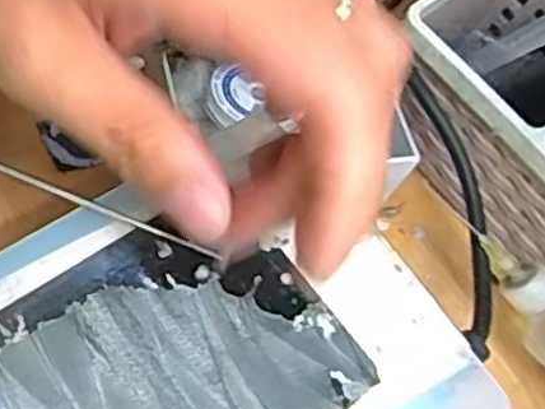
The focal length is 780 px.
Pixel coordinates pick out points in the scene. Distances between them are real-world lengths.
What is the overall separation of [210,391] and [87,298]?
40 mm

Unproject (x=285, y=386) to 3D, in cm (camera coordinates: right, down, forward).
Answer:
(0.1, 4.7, 21.2)

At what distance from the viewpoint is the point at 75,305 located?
20.6 centimetres

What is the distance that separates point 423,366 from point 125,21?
0.121 meters

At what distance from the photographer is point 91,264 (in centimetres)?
21.3

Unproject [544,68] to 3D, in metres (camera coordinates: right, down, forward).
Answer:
(0.116, -0.063, 0.390)

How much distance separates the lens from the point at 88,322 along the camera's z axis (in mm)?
205

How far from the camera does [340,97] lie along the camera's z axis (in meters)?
0.167

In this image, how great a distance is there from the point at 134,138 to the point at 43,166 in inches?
7.69

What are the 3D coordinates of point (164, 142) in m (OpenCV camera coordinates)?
(-0.027, -0.015, 0.192)

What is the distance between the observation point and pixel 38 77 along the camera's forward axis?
0.184 metres

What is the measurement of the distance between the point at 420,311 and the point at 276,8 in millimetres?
101

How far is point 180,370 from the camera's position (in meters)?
0.207

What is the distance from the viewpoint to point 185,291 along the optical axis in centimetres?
21.6

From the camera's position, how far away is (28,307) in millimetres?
203

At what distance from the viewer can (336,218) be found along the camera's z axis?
176 millimetres
